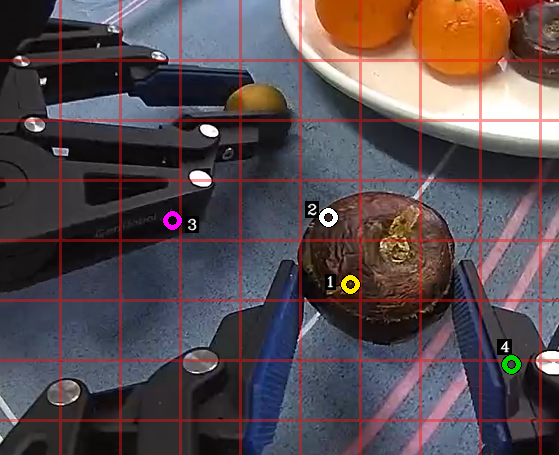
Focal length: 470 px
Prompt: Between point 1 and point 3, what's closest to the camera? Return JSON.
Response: {"value": "point 1"}

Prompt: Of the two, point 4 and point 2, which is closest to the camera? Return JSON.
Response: {"value": "point 4"}

